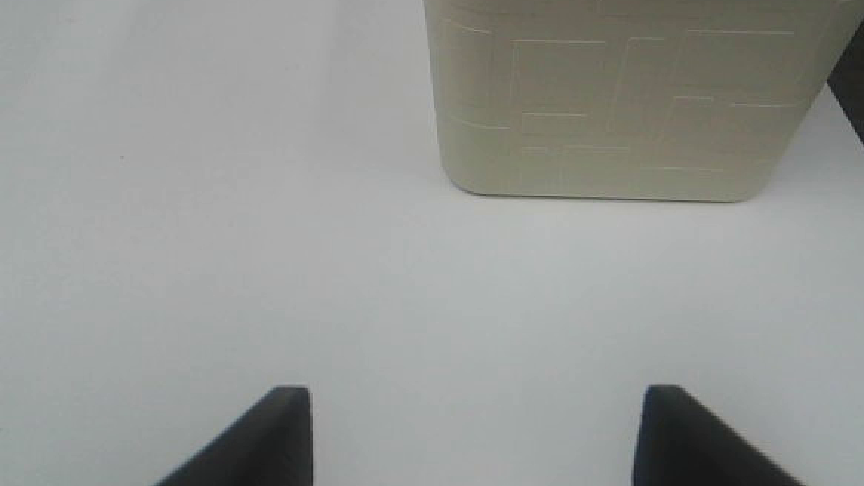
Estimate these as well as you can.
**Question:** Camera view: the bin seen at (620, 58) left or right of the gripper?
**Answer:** right

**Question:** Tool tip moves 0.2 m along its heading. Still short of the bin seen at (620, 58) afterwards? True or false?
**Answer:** true

